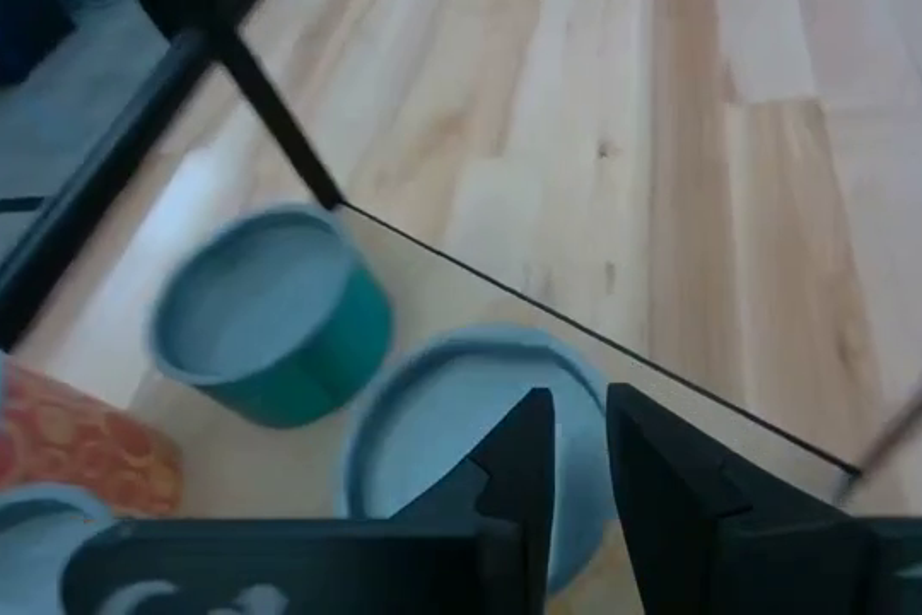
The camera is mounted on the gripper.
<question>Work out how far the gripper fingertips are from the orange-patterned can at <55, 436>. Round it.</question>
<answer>13 cm.</answer>
